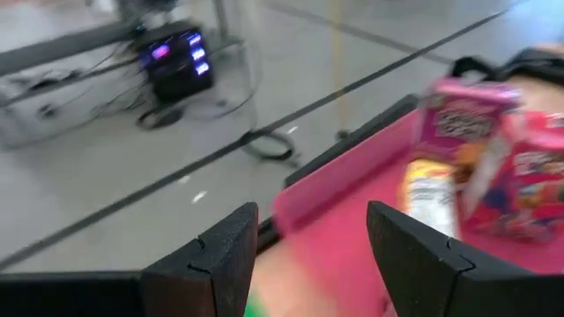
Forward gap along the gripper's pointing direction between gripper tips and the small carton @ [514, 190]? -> 124 mm along the approach axis.
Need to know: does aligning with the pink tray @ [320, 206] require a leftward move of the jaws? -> No.
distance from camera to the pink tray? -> About 314 mm.
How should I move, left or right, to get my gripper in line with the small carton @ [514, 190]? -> Pretty sure it's right.
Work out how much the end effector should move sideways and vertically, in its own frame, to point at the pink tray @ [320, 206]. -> The sideways and vertical offset from the gripper's axis to the pink tray @ [320, 206] is 28 mm to the right and 98 mm down.
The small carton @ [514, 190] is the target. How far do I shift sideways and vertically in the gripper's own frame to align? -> Go 187 mm to the right and 51 mm down.
